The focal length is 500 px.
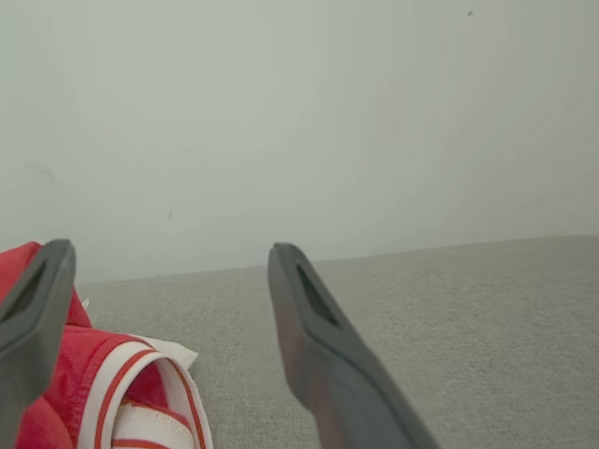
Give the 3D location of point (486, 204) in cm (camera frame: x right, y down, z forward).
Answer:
(22.6, -2.5, 68.7)

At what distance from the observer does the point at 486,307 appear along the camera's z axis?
38.2 centimetres

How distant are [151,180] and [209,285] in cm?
24.6

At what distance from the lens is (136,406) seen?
21.1cm

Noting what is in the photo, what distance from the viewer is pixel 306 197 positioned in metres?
0.656

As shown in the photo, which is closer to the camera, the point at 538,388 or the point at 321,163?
the point at 538,388

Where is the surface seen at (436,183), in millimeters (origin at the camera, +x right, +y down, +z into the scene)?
(164, -51, 669)

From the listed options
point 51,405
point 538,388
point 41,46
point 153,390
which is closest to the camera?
point 51,405

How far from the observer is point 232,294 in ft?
1.359

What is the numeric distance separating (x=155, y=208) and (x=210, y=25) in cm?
23.9

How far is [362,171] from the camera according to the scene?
652 mm

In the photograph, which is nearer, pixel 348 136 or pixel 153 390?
pixel 153 390

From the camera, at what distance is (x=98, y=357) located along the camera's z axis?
20.7 cm

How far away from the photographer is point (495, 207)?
0.689 m

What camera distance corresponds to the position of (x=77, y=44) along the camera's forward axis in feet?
1.818

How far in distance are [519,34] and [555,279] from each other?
0.325m

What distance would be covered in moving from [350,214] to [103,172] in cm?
32.6

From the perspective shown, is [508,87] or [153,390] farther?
[508,87]

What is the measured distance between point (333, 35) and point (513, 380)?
42.4 cm

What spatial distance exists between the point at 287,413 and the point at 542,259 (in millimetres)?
281

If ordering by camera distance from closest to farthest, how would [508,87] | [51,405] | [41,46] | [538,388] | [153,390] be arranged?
[51,405]
[153,390]
[538,388]
[41,46]
[508,87]

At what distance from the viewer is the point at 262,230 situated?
0.665 meters

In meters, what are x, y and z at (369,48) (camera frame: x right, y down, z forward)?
(0.076, -0.202, 0.601)
